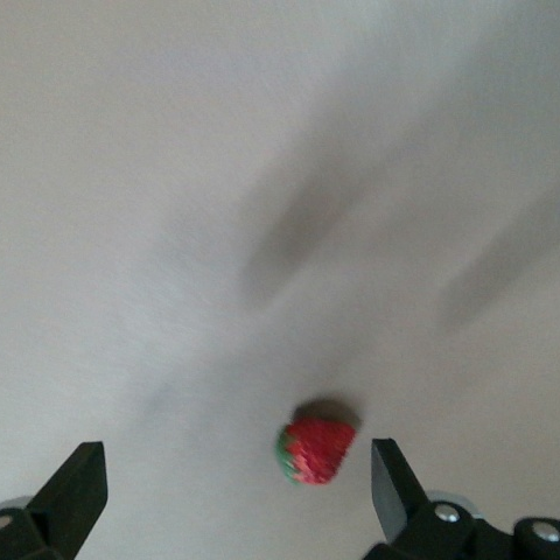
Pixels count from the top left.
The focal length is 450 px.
The width across the single strawberry located at <316, 450> works out to 1.4 inches.
